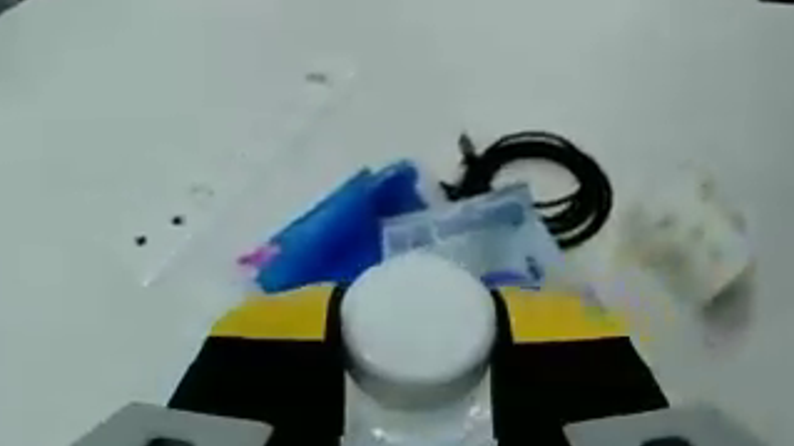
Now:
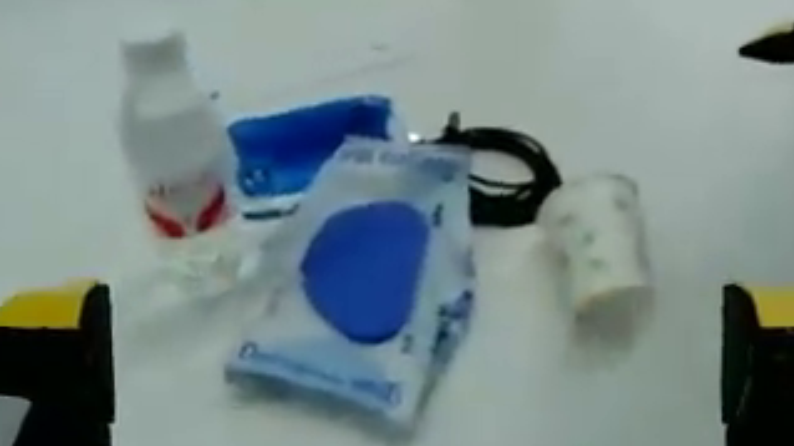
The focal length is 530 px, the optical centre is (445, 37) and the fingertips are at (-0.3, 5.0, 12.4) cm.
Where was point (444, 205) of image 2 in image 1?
[532, 254]
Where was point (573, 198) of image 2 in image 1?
[663, 197]
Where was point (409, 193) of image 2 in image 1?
[492, 258]
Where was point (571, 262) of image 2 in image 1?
[687, 261]
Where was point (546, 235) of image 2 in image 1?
[632, 235]
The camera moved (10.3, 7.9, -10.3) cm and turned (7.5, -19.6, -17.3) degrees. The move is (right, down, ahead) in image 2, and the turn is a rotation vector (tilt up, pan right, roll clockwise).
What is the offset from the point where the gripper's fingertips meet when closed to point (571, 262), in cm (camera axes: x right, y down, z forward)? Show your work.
Same point in image 1: (687, 261)
Lens distortion: too large to triangulate
Estimated depth: about 30.9 cm
Right of the camera: about 8.0 cm
Down from the camera: about 14.3 cm
Offset = (right, down, depth) - fingertips = (8.0, 14.3, 30.9) - (-0.3, 5.0, 12.4) = (8.3, 9.3, 18.5) cm
Between the fingers? no
